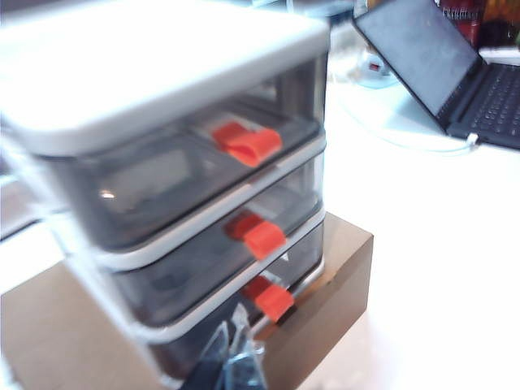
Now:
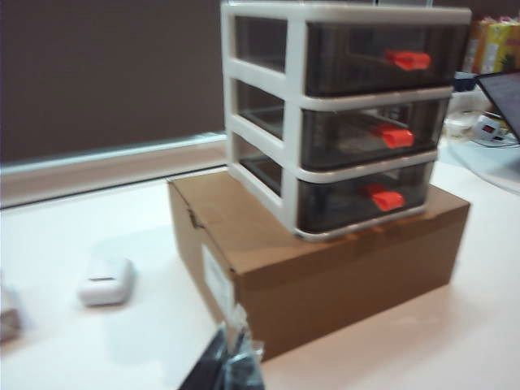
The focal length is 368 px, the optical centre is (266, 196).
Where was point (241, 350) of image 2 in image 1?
on the gripper
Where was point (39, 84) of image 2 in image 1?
out of view
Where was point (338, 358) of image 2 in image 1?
out of view
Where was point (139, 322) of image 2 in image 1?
out of view
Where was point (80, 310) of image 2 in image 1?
out of view
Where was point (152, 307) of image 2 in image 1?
out of view
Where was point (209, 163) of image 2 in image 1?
hidden
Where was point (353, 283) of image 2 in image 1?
out of view
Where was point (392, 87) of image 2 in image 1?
[238, 179]
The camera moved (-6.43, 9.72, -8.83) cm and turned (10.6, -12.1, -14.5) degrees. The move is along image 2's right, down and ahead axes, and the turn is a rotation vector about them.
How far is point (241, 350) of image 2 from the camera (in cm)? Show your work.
Match in image 1: it moves with the camera, so can't triangulate
Depth: about 8.5 cm
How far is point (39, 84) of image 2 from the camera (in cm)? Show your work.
Match in image 1: out of view, so can't triangulate
Depth: about 54.7 cm
